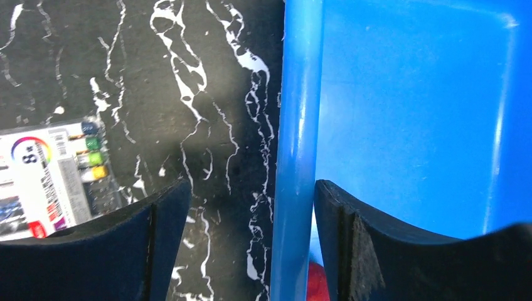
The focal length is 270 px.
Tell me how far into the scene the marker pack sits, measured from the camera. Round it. 20 centimeters
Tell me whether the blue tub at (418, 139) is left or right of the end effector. Right
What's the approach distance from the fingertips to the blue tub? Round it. 10 centimeters
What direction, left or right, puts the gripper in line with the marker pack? Left
